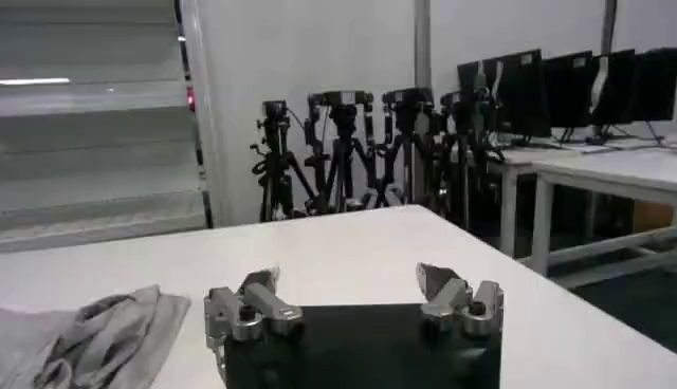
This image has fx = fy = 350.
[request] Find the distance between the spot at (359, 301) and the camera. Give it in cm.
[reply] 41.5 cm
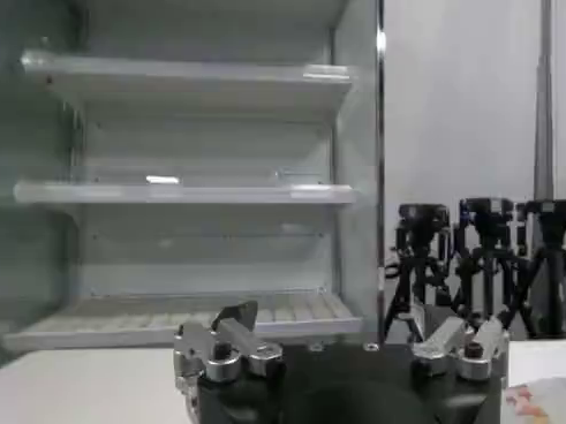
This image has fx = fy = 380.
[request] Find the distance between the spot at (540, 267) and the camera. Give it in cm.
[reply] 133.1 cm
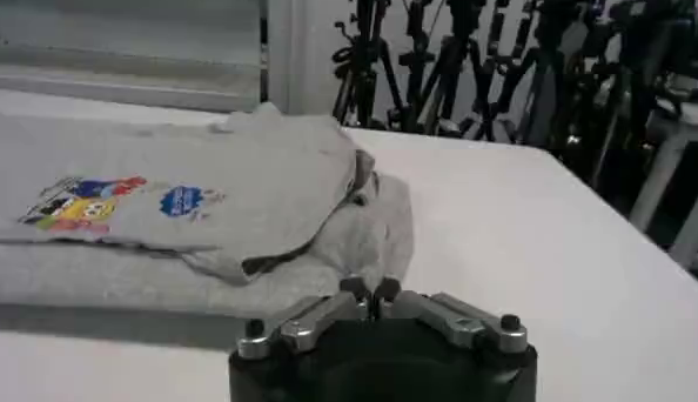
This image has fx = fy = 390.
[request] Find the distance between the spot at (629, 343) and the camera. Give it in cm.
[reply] 24.3 cm
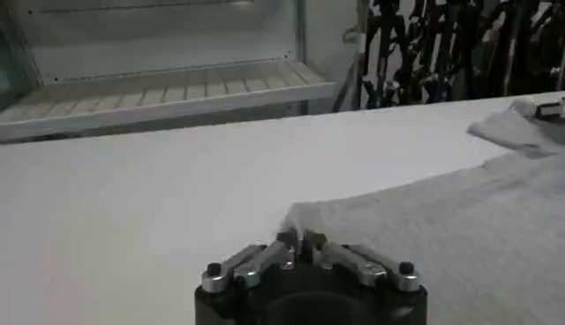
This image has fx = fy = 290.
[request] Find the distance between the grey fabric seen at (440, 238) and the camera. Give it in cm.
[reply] 23.8 cm
